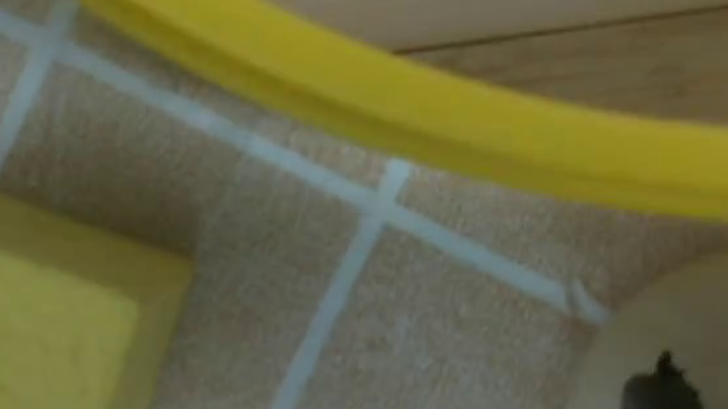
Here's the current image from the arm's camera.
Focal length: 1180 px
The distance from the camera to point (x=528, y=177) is 95 mm.
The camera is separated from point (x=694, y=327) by 137 mm.
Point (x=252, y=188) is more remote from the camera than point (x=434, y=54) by 31 mm.
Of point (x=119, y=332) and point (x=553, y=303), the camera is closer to point (x=119, y=332).
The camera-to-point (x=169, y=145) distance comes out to 157 mm.
